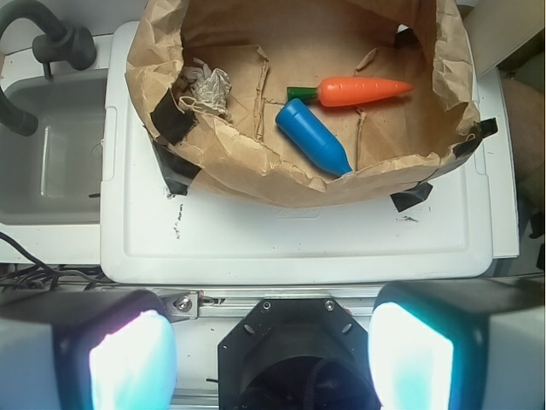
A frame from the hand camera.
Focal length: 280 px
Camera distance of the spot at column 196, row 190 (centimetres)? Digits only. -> 29.2
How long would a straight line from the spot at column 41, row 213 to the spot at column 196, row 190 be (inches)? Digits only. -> 7.3
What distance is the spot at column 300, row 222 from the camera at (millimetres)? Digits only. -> 285
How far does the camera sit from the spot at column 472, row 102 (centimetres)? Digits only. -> 18.4
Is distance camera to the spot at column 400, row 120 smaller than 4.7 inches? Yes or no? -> no
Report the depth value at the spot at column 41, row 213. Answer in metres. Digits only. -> 0.306
